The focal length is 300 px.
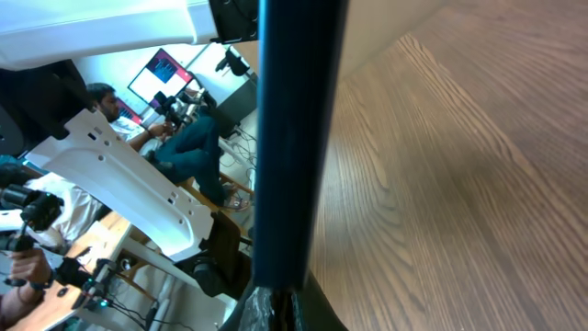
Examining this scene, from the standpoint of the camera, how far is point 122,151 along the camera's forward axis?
31.8 centimetres

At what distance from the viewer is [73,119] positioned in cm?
28.2

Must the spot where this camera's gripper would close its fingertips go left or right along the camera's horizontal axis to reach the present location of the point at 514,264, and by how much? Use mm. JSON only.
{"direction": "right", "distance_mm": 210}

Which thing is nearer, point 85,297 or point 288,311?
point 288,311

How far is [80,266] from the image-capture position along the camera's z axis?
126.9 cm

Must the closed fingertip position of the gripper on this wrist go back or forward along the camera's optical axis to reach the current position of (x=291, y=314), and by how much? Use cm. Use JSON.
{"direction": "back", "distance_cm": 2.4}

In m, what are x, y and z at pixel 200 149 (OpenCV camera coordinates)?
(-0.541, -0.088, 1.775)

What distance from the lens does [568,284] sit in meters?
0.244

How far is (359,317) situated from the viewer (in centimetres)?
35.1

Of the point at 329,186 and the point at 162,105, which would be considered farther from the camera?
the point at 162,105

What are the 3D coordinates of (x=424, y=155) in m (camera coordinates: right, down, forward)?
(0.198, -0.012, 0.441)

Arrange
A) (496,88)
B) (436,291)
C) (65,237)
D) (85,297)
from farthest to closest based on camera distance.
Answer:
(65,237) → (85,297) → (496,88) → (436,291)

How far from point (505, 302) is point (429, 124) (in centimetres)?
28.6

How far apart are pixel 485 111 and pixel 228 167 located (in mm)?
3071

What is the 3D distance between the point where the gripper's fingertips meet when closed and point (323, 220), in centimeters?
42.1

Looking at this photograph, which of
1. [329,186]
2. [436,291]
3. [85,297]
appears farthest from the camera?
[85,297]

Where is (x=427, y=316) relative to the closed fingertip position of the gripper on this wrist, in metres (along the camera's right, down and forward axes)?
(0.139, 0.120, 0.206)

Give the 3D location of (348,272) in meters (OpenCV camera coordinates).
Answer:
(0.078, 0.147, 0.404)

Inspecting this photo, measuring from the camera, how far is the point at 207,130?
1.932 meters

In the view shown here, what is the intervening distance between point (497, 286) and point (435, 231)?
87mm

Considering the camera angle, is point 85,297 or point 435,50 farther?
point 85,297

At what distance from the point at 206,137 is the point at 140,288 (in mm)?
1500

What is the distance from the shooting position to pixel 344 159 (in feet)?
1.904

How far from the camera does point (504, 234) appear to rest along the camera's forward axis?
29.9 cm

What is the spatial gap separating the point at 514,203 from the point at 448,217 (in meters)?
0.067

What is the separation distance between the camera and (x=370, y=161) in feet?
1.706

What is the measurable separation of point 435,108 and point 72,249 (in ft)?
7.512
